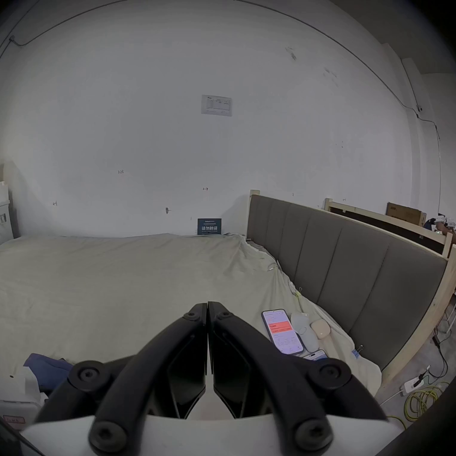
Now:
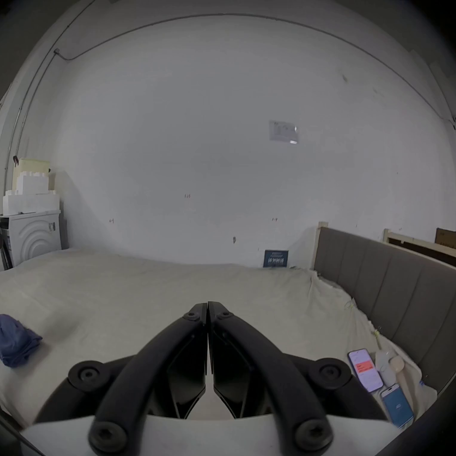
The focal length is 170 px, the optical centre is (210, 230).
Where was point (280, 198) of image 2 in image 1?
[210, 168]
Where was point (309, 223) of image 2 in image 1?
[241, 192]
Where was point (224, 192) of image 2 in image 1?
[155, 165]
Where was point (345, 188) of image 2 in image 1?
[280, 158]
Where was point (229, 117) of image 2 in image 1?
[162, 93]
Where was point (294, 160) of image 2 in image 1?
[225, 131]
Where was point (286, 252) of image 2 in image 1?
[219, 220]
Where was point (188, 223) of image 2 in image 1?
[123, 197]
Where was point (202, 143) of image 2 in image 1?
[134, 119]
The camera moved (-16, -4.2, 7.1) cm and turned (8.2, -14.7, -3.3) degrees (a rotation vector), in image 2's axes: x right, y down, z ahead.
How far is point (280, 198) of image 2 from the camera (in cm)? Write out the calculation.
Match in image 1: (210, 168)
Lens distortion: too large to triangulate
Depth by eye ~ 109.0 cm
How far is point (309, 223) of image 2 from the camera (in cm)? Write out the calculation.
Match in image 1: (241, 192)
Lens distortion: too large to triangulate
Depth by eye ~ 109.0 cm
